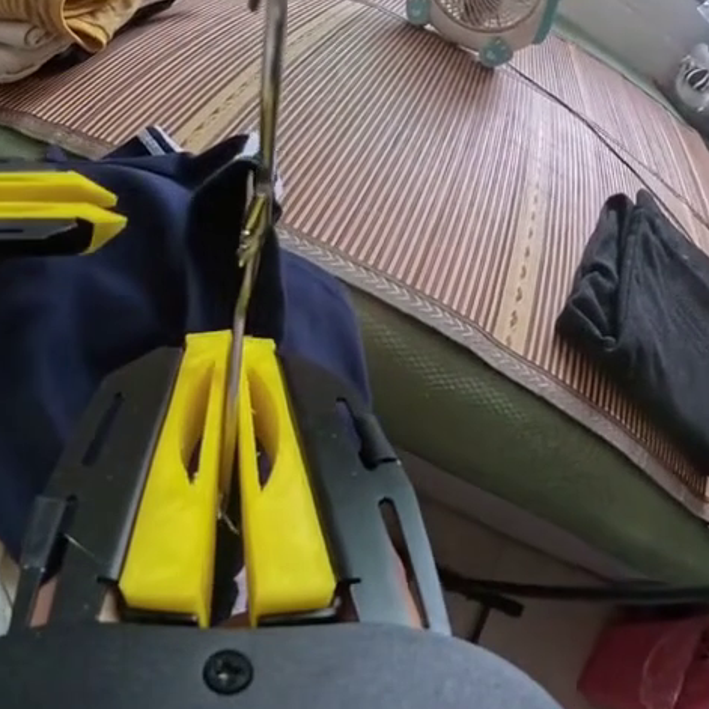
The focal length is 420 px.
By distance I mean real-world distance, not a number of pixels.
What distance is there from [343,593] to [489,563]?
3.363 ft

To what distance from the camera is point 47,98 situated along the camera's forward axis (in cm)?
40.9

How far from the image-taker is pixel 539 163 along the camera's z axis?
2.151ft

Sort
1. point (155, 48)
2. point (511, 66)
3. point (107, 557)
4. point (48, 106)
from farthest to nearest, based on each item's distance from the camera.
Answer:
point (511, 66) → point (155, 48) → point (48, 106) → point (107, 557)

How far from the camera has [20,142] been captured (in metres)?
0.38

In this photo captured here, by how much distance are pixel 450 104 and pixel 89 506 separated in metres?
0.77

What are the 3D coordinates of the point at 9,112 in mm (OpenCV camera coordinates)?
(-448, -343, 383)

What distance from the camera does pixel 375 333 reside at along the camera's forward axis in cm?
44.3

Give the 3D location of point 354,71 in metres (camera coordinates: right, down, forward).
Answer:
(0.023, -0.456, 0.604)

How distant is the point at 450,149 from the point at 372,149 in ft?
0.45

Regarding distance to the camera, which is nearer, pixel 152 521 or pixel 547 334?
pixel 152 521

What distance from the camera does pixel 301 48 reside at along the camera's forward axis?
591mm

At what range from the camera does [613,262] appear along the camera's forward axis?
560 millimetres

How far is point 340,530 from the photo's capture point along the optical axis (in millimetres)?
70

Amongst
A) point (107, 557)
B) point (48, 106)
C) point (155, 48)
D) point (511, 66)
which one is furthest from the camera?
point (511, 66)

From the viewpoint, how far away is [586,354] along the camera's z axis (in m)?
0.50

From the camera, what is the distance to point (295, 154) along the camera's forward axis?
0.48m

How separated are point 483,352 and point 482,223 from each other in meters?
0.19

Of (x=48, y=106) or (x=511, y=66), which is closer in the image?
(x=48, y=106)

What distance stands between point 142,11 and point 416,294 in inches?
26.34

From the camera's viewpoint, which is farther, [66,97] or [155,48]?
[155,48]

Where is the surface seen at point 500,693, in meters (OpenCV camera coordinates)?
(0.024, 0.047, 0.048)

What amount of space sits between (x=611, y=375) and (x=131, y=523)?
555mm
